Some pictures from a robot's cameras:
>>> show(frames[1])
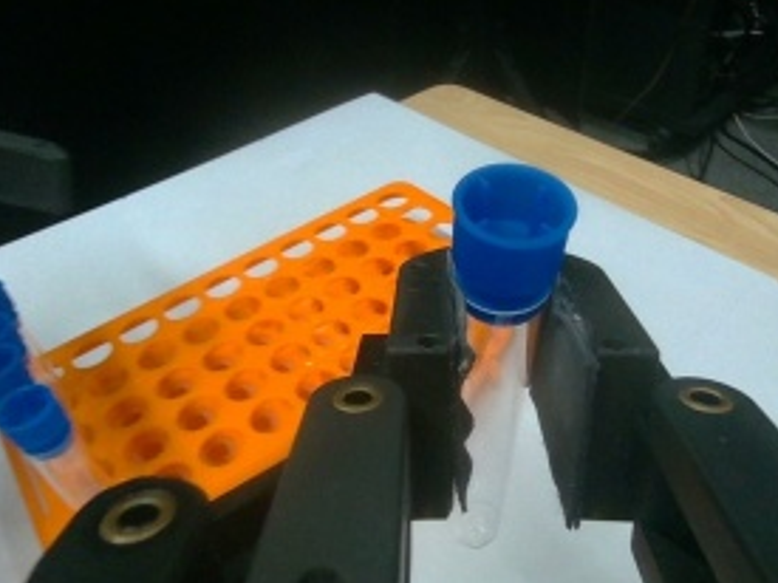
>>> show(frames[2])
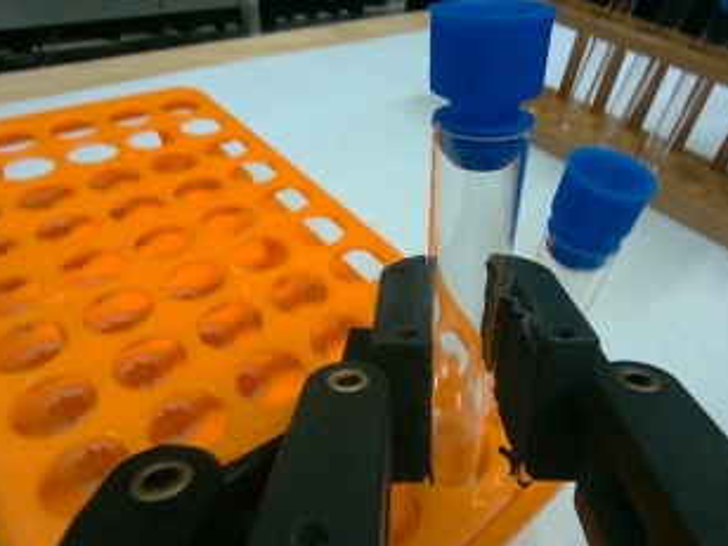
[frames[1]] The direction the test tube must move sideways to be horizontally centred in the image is right.
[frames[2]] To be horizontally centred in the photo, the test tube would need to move left.
